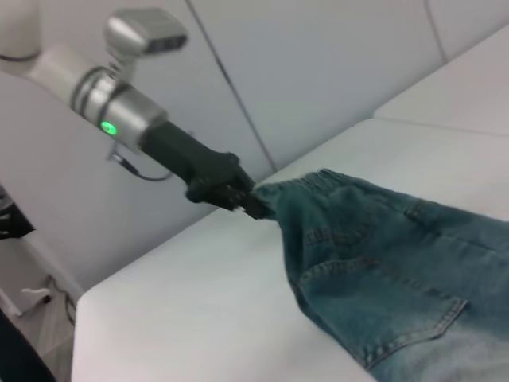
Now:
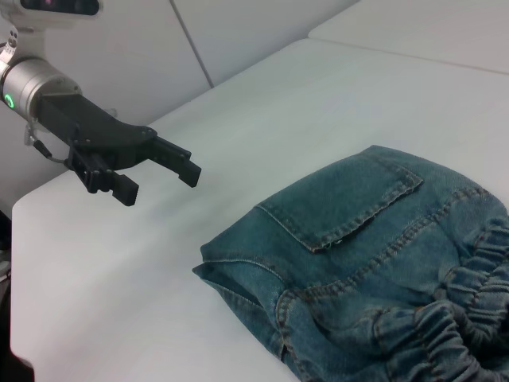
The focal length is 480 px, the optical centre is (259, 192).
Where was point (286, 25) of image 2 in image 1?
[349, 106]
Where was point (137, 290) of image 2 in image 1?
out of view
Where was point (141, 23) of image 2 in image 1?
[205, 115]
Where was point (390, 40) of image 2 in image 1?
[464, 119]
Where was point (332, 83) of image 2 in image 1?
[403, 166]
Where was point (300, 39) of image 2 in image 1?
[364, 119]
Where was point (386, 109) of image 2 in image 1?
[469, 196]
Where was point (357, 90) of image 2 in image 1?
[433, 174]
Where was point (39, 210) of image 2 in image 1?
[104, 305]
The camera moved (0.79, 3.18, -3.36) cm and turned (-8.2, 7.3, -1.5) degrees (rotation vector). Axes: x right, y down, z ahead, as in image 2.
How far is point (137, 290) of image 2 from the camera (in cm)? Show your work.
Match in image 1: out of view, so can't triangulate
Estimated depth ≈ 48.7 cm
